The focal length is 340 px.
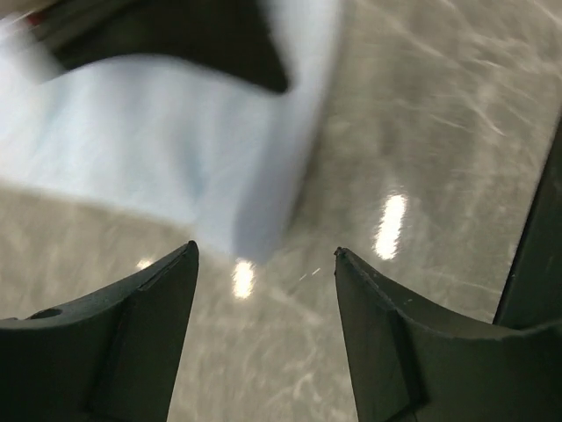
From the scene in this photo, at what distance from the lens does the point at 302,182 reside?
244 millimetres

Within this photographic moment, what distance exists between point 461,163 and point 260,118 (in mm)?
140

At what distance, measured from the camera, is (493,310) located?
241mm

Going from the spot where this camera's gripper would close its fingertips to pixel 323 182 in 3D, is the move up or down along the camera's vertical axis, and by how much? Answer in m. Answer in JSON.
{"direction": "up", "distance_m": 0.039}

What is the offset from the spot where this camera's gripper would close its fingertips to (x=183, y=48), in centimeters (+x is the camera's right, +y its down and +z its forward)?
(-3.9, -9.4, 0.9)

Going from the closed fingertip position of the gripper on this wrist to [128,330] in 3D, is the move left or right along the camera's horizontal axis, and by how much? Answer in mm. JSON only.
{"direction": "left", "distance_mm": 30}

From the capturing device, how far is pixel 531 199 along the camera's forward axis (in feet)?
0.745

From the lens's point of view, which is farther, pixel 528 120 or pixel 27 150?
pixel 27 150

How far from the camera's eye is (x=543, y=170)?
0.734 feet

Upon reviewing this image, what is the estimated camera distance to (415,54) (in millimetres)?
223

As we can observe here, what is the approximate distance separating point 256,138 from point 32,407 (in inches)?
8.15

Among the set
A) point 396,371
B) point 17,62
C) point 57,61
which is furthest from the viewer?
point 17,62

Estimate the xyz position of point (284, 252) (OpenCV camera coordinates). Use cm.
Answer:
(0.3, 2.9, 25.3)

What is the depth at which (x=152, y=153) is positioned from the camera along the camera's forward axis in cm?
25.3

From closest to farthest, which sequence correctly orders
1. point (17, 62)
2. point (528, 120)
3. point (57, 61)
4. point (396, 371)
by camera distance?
point (396, 371)
point (57, 61)
point (528, 120)
point (17, 62)

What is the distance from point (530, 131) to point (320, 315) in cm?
18.9

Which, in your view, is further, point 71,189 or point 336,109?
point 71,189

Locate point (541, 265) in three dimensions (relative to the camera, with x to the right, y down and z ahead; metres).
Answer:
(0.178, 0.036, 0.231)

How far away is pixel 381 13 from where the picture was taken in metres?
0.222

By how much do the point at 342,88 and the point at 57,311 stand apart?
0.210 metres

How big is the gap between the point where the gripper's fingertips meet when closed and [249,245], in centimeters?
10.7

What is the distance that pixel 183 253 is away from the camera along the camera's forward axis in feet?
0.425

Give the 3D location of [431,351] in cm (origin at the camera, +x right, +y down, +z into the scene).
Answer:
(2.5, 2.3, 5.7)

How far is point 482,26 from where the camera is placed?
0.216 meters

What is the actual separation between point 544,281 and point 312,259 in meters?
0.159

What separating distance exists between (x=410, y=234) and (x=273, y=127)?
0.400 ft
